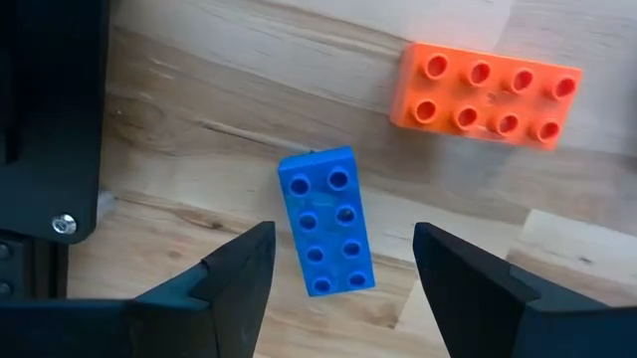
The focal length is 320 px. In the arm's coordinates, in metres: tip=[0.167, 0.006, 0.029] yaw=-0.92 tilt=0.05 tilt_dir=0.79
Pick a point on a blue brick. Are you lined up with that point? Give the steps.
Blue brick: pixel (327, 224)
Going straight down, the gripper lands at: (345, 208)
Gap right in the image ≈ -0.007 m
Gap up in the image ≈ -0.007 m
Image right, in the arm's axes = (cos(yaw), sin(yaw)) = (cos(-0.92), sin(-0.92)) = (0.606, -0.796)
Image up, in the arm's axes = (-sin(yaw), cos(yaw)) = (0.796, 0.606)
Move = gap right · image right + gap up · image up = -0.007 · (0.606, -0.796) + (-0.007) · (0.796, 0.606) = (-0.010, 0.001) m
New position = tip + move = (0.167, 0.006) + (-0.010, 0.001) = (0.157, 0.007) m
Distance to move = √((-0.010)² + 0.001²) = 0.010 m
Lined up (within 0.02 m)? 0.010 < 0.02, so yes
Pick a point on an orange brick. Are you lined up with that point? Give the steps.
Orange brick: pixel (487, 94)
Going straight down, the gripper lands at: (345, 208)
Gap right in the image ≈ 0.053 m
Gap up in the image ≈ 0.046 m
Image right, in the arm's axes = (cos(yaw), sin(yaw)) = (cos(-0.92), sin(-0.92)) = (0.606, -0.796)
Image up, in the arm's axes = (-sin(yaw), cos(yaw)) = (0.796, 0.606)
Move = gap right · image right + gap up · image up = 0.053 · (0.606, -0.796) + 0.046 · (0.796, 0.606) = (0.069, -0.014) m
New position = tip + move = (0.167, 0.006) + (0.069, -0.014) = (0.236, -0.008) m
Distance to move = √(0.069² + (-0.014)²) = 0.070 m
Lined up (within 0.02 m)? 0.070 ≥ 0.02, so no
